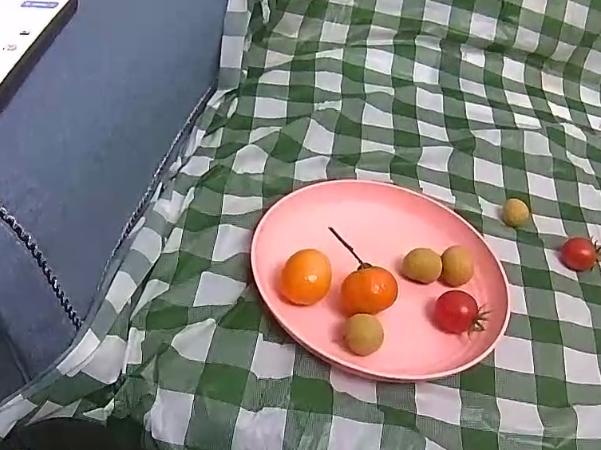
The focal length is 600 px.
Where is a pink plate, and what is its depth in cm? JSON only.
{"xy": [388, 221], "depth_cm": 49.0}
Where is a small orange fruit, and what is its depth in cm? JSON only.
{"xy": [308, 272], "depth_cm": 41.5}
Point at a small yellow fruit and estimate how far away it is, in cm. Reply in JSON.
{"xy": [459, 265], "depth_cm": 44.3}
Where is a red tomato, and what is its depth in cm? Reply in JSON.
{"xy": [579, 254], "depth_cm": 47.5}
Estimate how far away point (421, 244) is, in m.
0.477
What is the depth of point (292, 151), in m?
0.545
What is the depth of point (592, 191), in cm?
55.6
